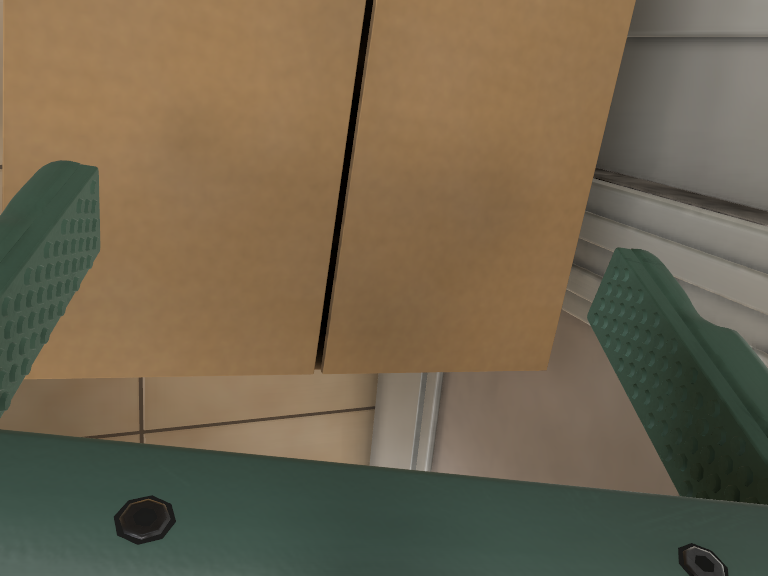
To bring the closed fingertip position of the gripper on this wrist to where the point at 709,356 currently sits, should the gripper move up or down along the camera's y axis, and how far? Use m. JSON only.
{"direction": "down", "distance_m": 0.021}

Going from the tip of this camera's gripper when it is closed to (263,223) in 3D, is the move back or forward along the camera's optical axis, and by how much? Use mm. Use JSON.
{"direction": "forward", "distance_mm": 127}

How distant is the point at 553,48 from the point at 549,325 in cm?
13.3

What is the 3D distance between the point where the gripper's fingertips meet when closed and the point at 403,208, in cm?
15.1

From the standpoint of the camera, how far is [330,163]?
282 mm

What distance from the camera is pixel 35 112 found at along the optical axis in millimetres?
237

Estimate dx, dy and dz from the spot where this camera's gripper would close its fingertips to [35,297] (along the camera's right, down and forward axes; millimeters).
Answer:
(-51, 10, -42)

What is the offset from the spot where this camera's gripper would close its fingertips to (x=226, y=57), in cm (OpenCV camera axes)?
(-5.3, -7.6, 10.2)

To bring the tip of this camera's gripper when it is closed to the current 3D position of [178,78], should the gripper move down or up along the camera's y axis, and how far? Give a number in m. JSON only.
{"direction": "up", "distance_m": 0.067}

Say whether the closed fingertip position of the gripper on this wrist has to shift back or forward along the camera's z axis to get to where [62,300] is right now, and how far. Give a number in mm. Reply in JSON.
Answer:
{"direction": "back", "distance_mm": 26}

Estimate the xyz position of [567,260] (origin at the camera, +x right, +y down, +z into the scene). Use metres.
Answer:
(0.091, -0.014, 0.343)

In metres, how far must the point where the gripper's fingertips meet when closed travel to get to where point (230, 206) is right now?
0.134

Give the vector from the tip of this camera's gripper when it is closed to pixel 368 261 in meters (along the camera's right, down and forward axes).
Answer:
(-0.002, -0.003, 0.150)

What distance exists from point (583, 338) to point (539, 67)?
282 millimetres

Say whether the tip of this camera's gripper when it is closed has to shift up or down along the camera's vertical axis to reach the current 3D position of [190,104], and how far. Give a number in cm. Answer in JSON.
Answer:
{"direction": "up", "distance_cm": 5.9}

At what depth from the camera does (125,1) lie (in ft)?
0.776

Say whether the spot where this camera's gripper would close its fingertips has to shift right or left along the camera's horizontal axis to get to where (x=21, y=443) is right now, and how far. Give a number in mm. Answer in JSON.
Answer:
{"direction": "left", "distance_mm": 28}

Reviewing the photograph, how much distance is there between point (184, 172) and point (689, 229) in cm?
29.7

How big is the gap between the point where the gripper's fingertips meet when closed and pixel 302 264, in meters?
0.142

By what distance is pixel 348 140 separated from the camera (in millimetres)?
490
